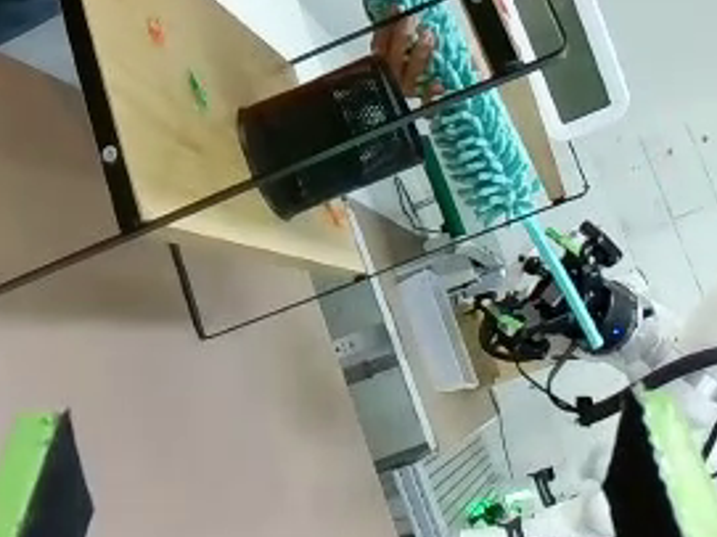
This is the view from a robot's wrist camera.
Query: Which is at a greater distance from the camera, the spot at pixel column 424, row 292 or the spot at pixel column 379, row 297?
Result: the spot at pixel column 424, row 292
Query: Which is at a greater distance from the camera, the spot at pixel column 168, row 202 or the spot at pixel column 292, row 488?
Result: the spot at pixel column 292, row 488
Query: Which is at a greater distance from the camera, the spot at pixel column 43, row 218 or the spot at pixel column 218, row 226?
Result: the spot at pixel column 43, row 218
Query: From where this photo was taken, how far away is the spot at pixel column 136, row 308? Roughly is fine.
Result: approximately 29 inches
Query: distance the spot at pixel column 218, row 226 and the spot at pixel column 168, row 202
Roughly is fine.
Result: approximately 2 inches
